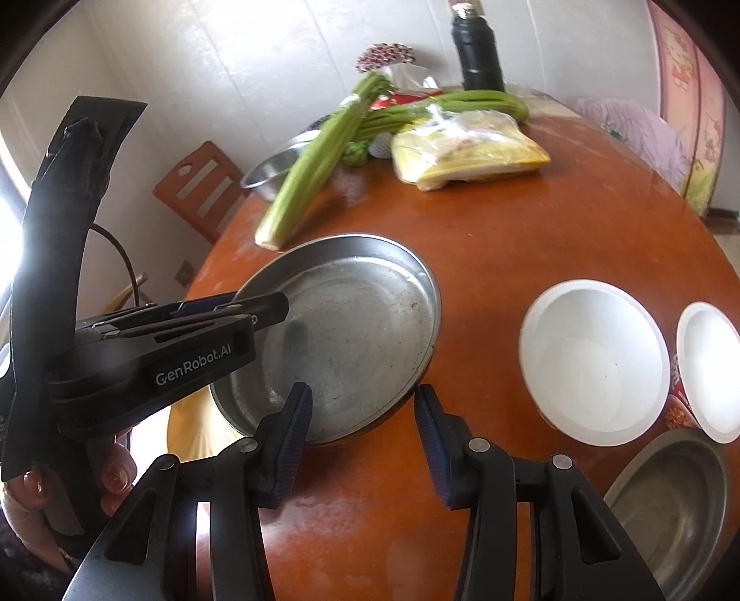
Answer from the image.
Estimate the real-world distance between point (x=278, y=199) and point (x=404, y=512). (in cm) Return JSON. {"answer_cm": 37}
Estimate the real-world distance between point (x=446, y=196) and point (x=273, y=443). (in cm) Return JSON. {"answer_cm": 34}
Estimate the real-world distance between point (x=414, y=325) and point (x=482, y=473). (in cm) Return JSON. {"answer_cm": 9}
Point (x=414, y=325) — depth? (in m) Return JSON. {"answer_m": 0.14}
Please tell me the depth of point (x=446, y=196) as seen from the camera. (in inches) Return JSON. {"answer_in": 13}
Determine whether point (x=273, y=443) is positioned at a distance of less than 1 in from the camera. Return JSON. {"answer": false}
